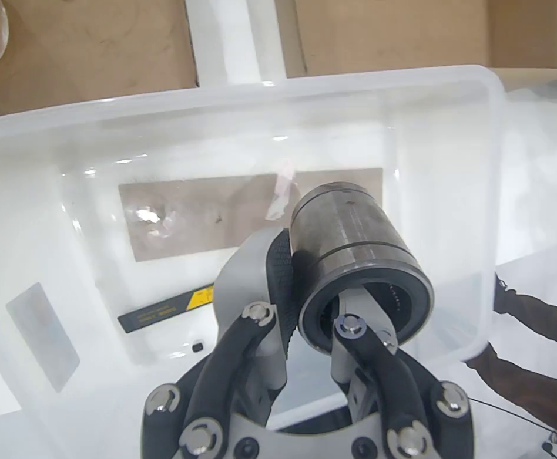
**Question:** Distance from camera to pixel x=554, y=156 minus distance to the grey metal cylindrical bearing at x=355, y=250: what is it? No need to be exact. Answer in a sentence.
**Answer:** From the viewpoint, pixel x=554, y=156 is farther than the grey metal cylindrical bearing at x=355, y=250 by approximately 177 mm.

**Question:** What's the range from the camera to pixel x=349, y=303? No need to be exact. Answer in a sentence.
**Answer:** The z-distance from the camera to pixel x=349, y=303 is 106 mm.

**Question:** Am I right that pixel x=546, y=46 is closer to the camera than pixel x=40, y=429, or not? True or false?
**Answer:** False.

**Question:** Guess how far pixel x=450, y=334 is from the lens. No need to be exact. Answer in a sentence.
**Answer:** Along the camera's viewing axis, pixel x=450, y=334 is 207 mm out.

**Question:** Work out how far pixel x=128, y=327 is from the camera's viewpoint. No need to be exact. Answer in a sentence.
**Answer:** From the lens, pixel x=128, y=327 is about 234 mm away.

